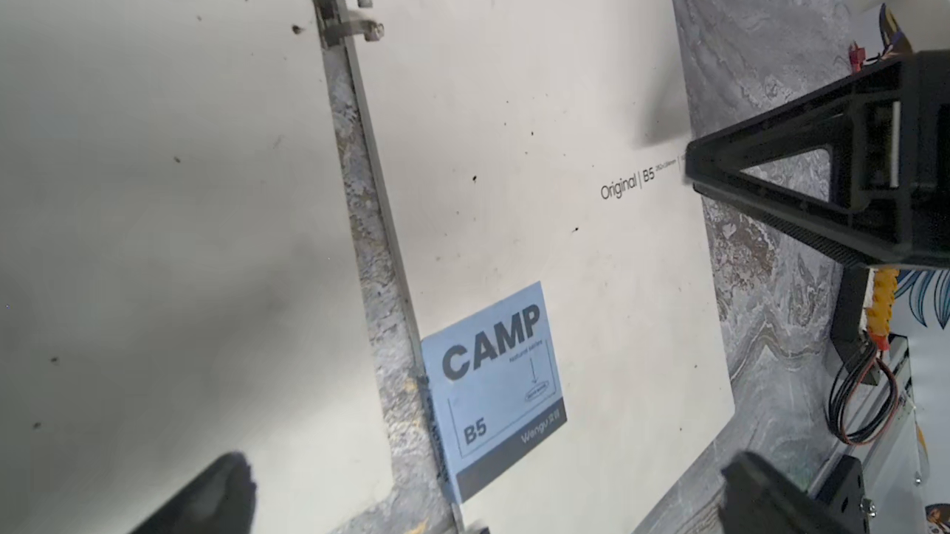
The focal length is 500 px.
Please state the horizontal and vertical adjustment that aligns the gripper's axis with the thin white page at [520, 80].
1.1 cm to the right, then 4.0 cm up
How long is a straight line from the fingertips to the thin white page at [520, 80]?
13.9 cm
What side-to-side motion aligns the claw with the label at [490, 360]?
0.1 cm to the left
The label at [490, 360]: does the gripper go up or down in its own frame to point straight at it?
down
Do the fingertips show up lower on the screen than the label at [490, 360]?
yes
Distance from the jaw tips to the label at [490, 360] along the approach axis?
7.5 cm
